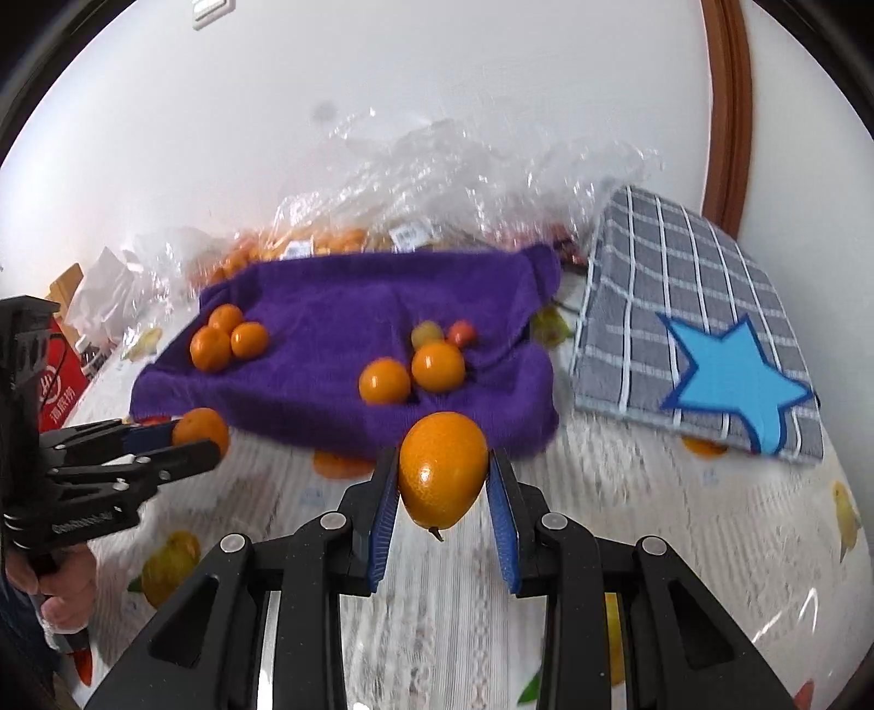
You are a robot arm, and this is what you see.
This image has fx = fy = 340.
- To tow the blue star toward the nearer side edge of the picture, do you pull it left?
1. no
2. yes
- 1
- First claim: the yellow fruit seen at (444,452) is closer to the camera than the small round orange fruit seen at (383,383). Second claim: the small round orange fruit seen at (383,383) is closer to the camera than the yellow fruit seen at (444,452). Which should be accepted, the second claim or the first claim?
1. the second claim
2. the first claim
- 2
- Turn the picture a full 360 degrees. Is the blue star now to the left or right of the yellow fruit seen at (444,452)?
1. right
2. left
- 1
- If the blue star were picked up and set down right beside the yellow fruit seen at (444,452), would it have moved mostly toward the camera or away from the camera?
1. away from the camera
2. toward the camera
- 2
